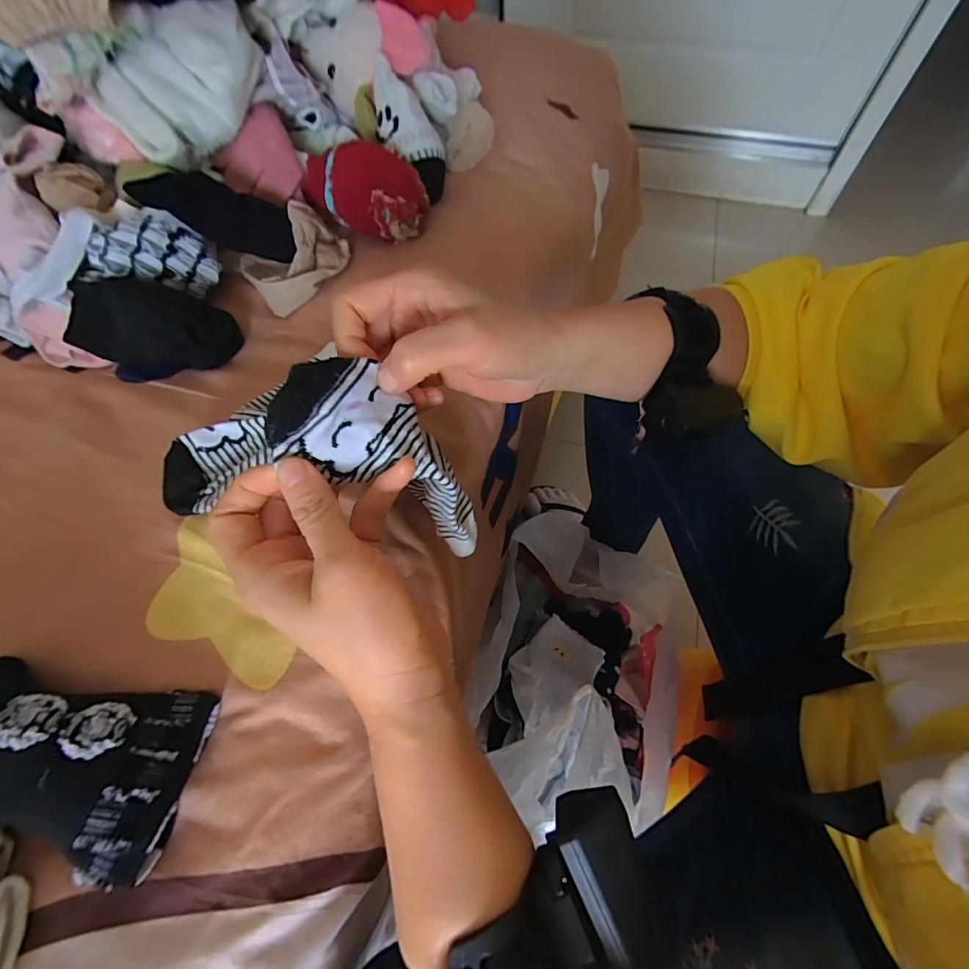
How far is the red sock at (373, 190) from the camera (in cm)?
39.2
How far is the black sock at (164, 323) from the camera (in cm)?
33.7
